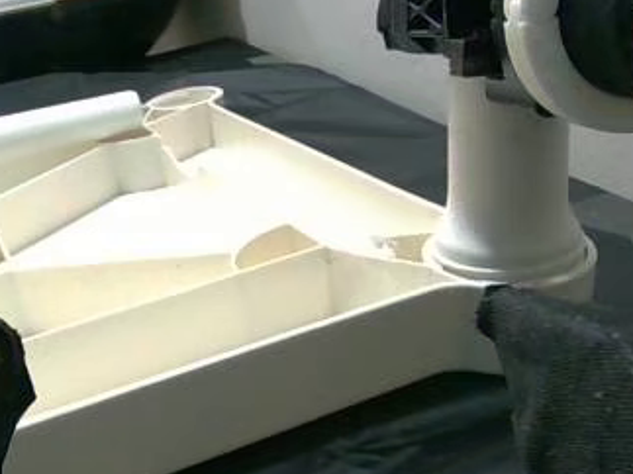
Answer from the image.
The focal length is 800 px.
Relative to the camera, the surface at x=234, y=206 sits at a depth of 43.5 centimetres.
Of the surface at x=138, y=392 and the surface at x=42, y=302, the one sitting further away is the surface at x=42, y=302.
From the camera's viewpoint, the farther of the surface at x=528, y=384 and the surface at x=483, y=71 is the surface at x=483, y=71.
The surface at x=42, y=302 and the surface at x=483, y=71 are 18.6 centimetres apart.
